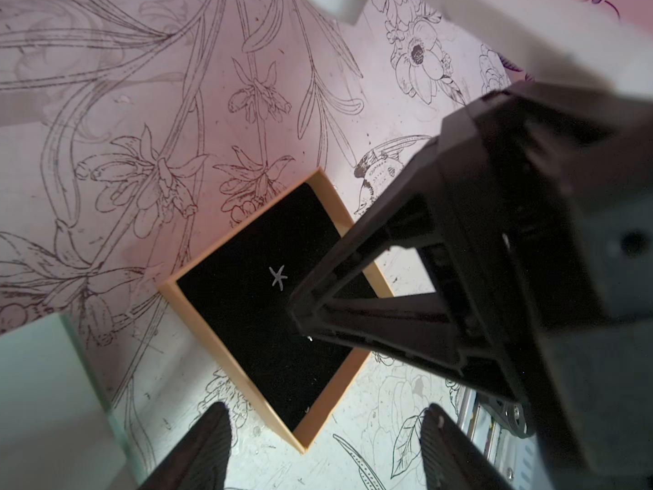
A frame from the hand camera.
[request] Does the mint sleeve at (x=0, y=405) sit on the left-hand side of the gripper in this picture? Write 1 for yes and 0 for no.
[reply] 1
